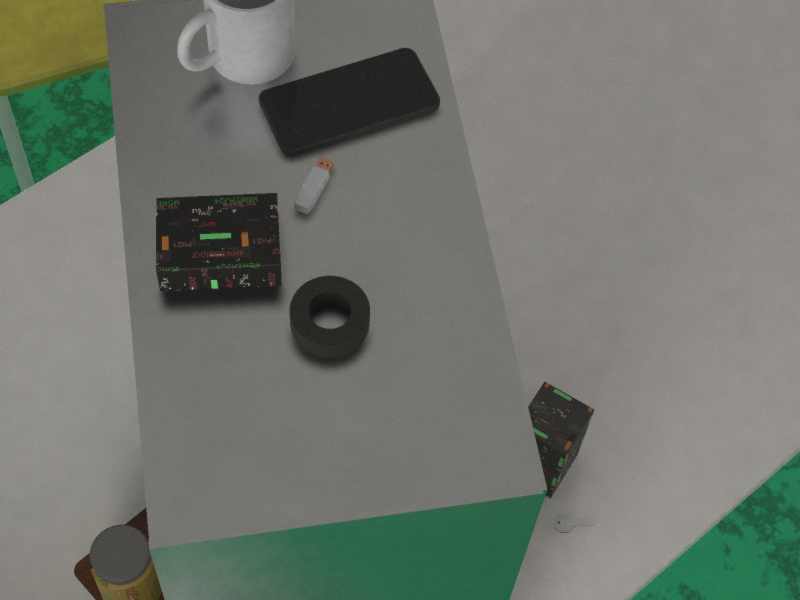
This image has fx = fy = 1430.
range the box at pixel (x=558, y=431) to the plug at pixel (x=313, y=186) ... 0.56 m
range the spot at (x=585, y=413) to the phone at pixel (x=348, y=101) ... 0.57 m
range the spot at (x=274, y=96) to the spot at (x=438, y=10) ... 0.92 m
range the spot at (x=255, y=595) to the spot at (x=338, y=441) ... 0.16 m
range the spot at (x=258, y=128) to the spot at (x=104, y=345) ... 0.66 m
larger camera distance the box at pixel (x=558, y=431) or the plug at pixel (x=313, y=186) ... The box
estimated depth of the phone at pixel (x=348, y=101) ... 1.20 m
